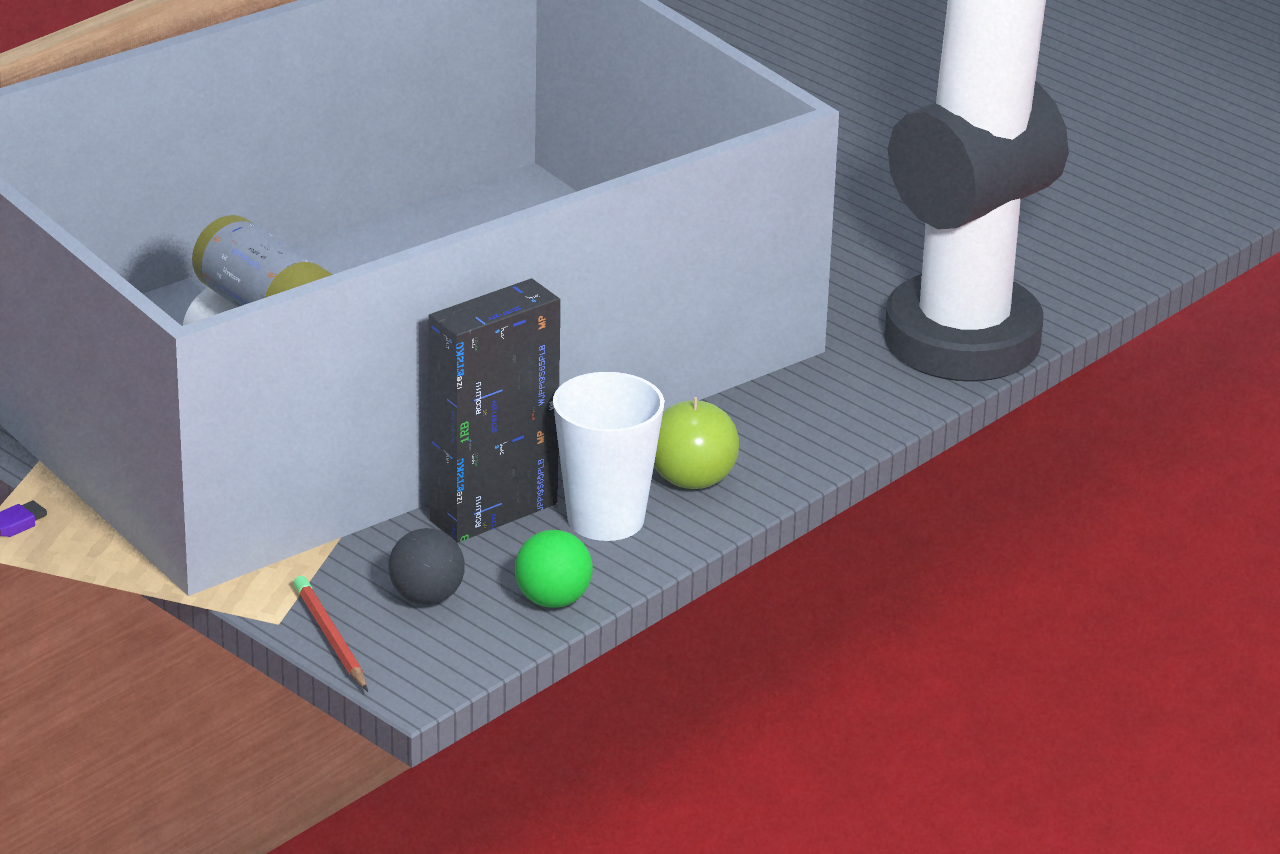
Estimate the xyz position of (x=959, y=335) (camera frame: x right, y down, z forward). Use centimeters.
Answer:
(25.6, -7.3, 303.8)

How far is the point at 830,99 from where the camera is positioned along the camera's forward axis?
344.9 centimetres

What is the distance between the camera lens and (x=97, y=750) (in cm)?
368.5

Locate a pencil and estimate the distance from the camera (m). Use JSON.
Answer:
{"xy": [330, 630], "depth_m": 2.720}

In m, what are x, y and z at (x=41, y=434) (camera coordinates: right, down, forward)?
(-0.457, 0.006, 2.896)

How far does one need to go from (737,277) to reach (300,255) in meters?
0.345

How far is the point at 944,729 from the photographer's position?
163.64 inches

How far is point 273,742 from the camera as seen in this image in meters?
3.883

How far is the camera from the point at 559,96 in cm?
326.1

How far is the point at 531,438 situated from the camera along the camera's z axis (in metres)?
2.832

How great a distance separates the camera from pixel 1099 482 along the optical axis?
15.022 feet

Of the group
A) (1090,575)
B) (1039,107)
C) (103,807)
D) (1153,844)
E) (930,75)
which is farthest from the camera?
(1090,575)

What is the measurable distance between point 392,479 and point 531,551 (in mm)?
156

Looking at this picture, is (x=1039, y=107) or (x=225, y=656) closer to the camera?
(x=1039, y=107)

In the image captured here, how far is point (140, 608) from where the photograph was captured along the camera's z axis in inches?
143.65

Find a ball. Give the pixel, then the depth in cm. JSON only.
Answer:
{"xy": [426, 566], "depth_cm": 273.2}

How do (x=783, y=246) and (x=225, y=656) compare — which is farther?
(x=225, y=656)

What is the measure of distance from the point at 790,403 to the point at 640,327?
154 mm

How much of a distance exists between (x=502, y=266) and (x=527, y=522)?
19.8 cm
